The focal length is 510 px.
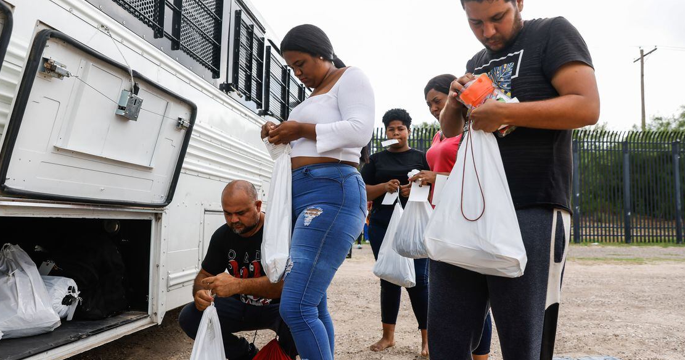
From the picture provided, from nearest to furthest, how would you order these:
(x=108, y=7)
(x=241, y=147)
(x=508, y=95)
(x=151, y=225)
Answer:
1. (x=508, y=95)
2. (x=108, y=7)
3. (x=151, y=225)
4. (x=241, y=147)

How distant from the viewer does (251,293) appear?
2283 mm

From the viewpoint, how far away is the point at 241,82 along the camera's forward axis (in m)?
4.03

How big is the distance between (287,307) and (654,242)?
46.0 feet

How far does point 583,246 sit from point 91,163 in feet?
40.7

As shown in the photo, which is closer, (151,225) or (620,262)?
(151,225)

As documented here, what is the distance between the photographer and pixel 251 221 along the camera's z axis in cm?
265

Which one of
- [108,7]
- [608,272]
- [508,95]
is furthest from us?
[608,272]

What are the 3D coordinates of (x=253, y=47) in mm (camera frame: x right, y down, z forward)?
(-742, -1095, 4237)

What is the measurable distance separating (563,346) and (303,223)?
271 centimetres

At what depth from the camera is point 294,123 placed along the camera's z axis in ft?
7.28

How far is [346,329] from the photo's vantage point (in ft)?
14.5

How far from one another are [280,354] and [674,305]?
4.88m

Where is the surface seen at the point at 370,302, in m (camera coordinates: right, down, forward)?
(0.31, 1.35, 5.63)

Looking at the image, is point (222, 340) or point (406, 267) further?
point (406, 267)

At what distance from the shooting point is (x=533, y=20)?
1.64 meters

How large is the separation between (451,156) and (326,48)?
3.70ft

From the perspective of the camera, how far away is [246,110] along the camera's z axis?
4.19 m

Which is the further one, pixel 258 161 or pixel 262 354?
pixel 258 161

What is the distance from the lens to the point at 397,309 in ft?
12.1

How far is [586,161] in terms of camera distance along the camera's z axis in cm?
1338

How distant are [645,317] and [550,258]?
4.22 metres

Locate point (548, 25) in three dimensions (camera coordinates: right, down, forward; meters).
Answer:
(0.62, -0.47, 1.55)
